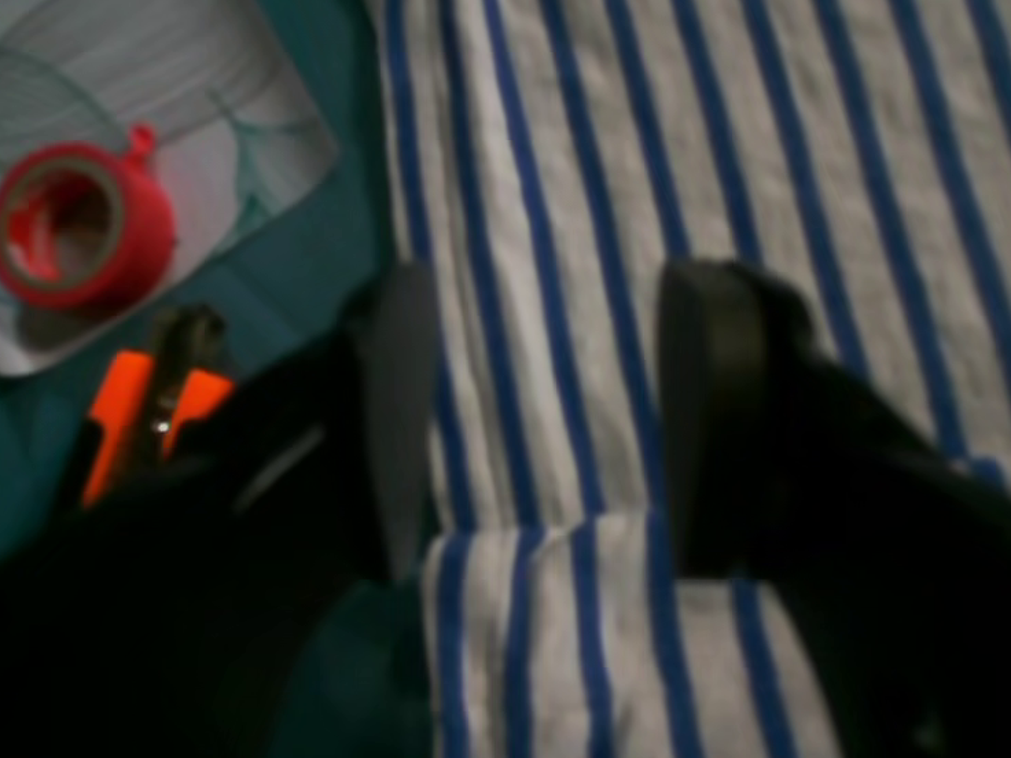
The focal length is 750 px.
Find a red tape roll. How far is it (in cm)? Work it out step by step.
Position in the image: (77, 228)
Edge pixels: (60, 145), (95, 307)
Apparent size = √((95 - 60)² + (307 - 145)²) = 166 px
Actual size ≈ 4.7 cm
Distance = focal length × actual size / apparent size = 750 × 4.7 / 166 = 21.2 cm
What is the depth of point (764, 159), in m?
0.190
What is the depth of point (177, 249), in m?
0.217
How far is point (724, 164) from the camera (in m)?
0.192
